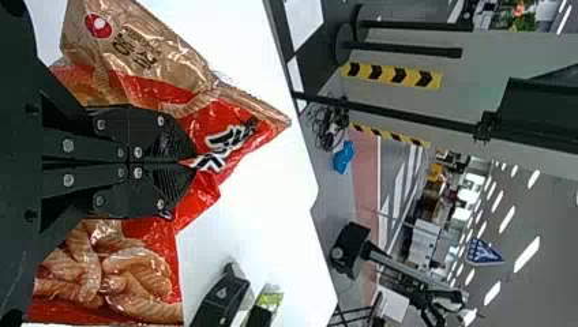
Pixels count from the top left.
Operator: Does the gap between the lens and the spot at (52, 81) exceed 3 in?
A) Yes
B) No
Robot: A) Yes
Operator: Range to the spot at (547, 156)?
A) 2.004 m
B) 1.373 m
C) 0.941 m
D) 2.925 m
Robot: A) 2.004 m
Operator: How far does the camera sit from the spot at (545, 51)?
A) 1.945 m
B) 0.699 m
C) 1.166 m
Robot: A) 1.945 m
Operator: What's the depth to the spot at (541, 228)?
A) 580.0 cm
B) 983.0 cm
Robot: A) 580.0 cm
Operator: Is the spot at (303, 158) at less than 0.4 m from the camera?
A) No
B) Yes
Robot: A) No
